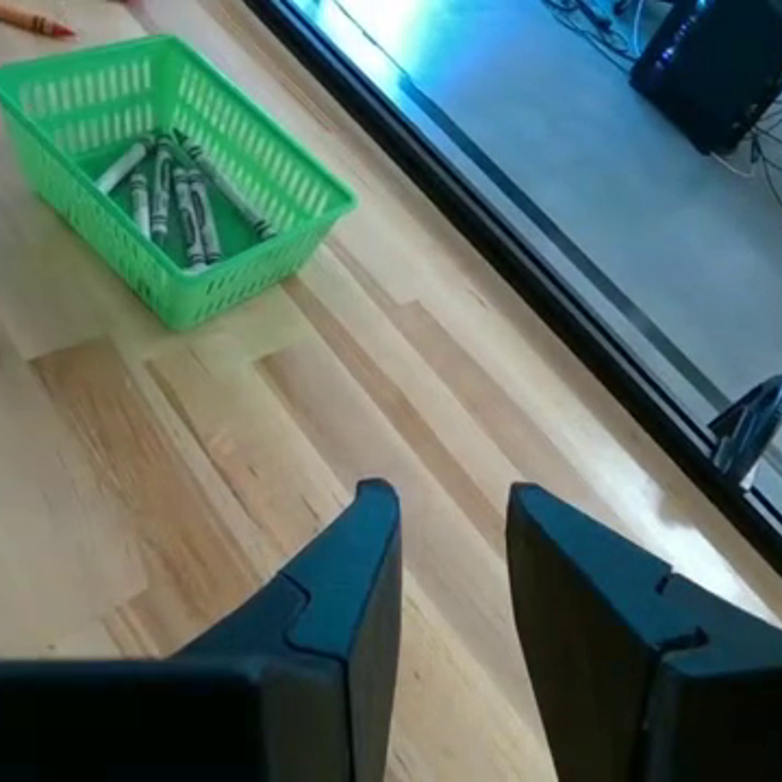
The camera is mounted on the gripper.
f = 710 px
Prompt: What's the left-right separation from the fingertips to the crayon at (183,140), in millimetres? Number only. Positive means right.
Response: -137

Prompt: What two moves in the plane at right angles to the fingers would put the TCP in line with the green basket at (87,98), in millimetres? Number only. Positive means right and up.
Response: -173, 70

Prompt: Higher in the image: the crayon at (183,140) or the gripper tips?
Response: the crayon at (183,140)

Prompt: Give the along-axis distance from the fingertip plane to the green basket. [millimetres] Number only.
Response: 301

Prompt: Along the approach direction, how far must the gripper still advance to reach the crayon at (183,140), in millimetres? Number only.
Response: 341

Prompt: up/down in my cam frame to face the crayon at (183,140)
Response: up

